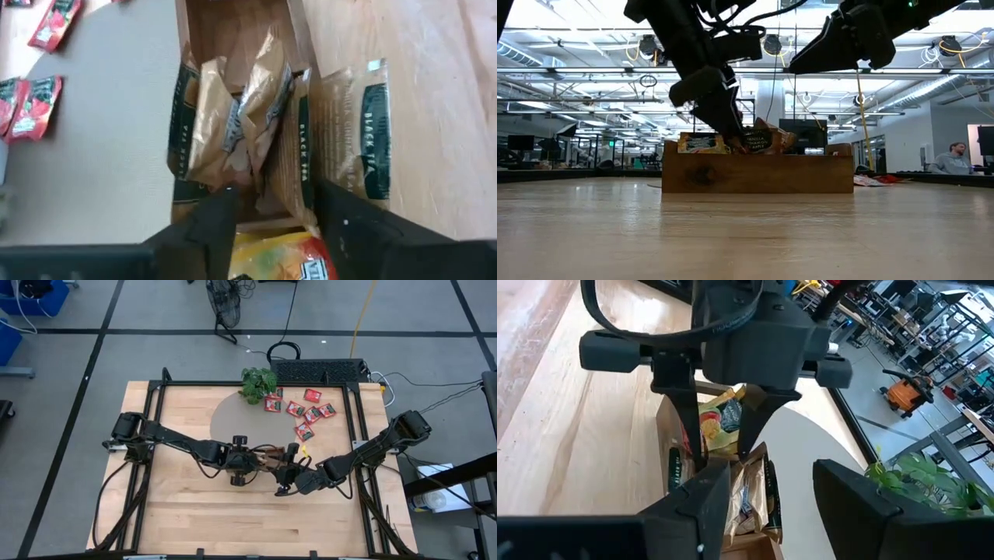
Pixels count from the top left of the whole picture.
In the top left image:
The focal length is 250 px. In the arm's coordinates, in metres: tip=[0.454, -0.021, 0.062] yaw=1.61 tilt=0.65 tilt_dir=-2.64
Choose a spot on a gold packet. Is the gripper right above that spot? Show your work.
Gold packet: pixel (260, 105)
Where the gripper would land: (275, 187)
Gap right in the image ≈ -0.001 m
Gap up in the image ≈ 0.032 m
Image right, in the arm's axes = (cos(yaw), sin(yaw)) = (cos(1.61), sin(1.61)) = (-0.039, 0.999)
Image up, in the arm's axes = (-sin(yaw), cos(yaw)) = (-0.999, -0.039)
Move = gap right × image right + gap up × image up = -0.001 × (-0.039, 0.999) + 0.032 × (-0.999, -0.039) = (-0.032, -0.002) m
Target = tip + move = (0.454, -0.021) + (-0.032, -0.002) = (0.422, -0.023) m
Distance to move = √((-0.032)² + (-0.002)²) = 0.032 m
Lined up (within 0.02 m)? 0.032 ≥ 0.02, so no
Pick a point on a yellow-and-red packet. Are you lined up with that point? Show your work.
Yellow-and-red packet: pixel (283, 261)
Where the gripper would land: (275, 187)
Gap right in the image ≈ -0.001 m
Gap up in the image ≈ -0.034 m
Image right, in the arm's axes = (cos(yaw), sin(yaw)) = (cos(1.61), sin(1.61)) = (-0.039, 0.999)
Image up, in the arm's axes = (-sin(yaw), cos(yaw)) = (-0.999, -0.039)
Move = gap right × image right + gap up × image up = -0.001 × (-0.039, 0.999) + (-0.034) × (-0.999, -0.039) = (0.034, 0.000) m
Target = tip + move = (0.454, -0.021) + (0.034, 0.000) = (0.488, -0.021) m
Distance to move = √(0.034² + 0.000²) = 0.034 m
Lined up (within 0.02 m)? 0.034 ≥ 0.02, so no
